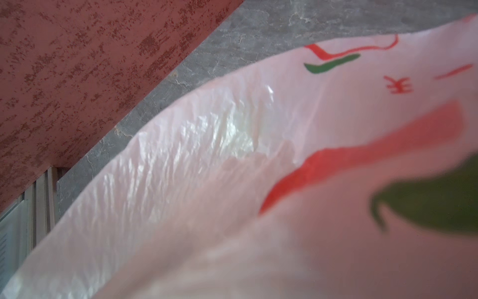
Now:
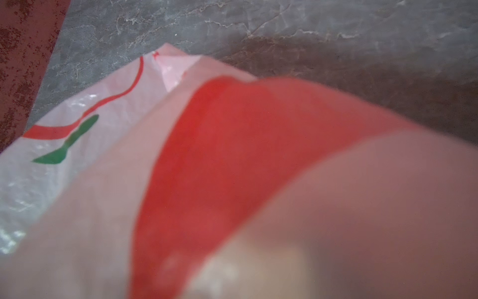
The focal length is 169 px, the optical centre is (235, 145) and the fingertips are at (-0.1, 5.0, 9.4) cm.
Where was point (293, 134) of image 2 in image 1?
out of view
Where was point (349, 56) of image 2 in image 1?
out of view
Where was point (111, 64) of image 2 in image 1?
[274, 44]
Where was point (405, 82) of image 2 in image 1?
out of view
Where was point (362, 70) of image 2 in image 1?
out of view
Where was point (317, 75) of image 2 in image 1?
out of view
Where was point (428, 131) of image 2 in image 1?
out of view
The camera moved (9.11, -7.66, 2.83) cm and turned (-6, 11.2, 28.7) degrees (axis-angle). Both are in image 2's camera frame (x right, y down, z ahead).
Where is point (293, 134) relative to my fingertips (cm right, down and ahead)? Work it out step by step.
In image 1: out of view, so can't triangulate
Depth by eye ~ 11.7 cm
Right of the camera = (x - centre x) * depth / focal length = (293 - 235) * 11.7 / 169 = 4.0 cm
Down from the camera = (y - centre y) * depth / focal length = (134 - 145) * 11.7 / 169 = -0.8 cm
Offset = (right, down, depth) - fingertips = (4.0, -0.8, 11.7) - (-0.1, 5.0, 9.4) = (4.1, -5.8, 2.3) cm
Is that point where the fingertips would close? no
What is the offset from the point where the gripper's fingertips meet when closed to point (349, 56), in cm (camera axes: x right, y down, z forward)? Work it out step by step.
In image 1: out of view, so can't triangulate
Depth by eye ~ 14.0 cm
Right of the camera ~ 9.4 cm
Down from the camera ~ -6.9 cm
Offset = (right, down, depth) - fingertips = (9.4, -6.9, 14.0) - (-0.1, 5.0, 9.4) = (9.5, -11.9, 4.6) cm
Is that point where the fingertips would close? no
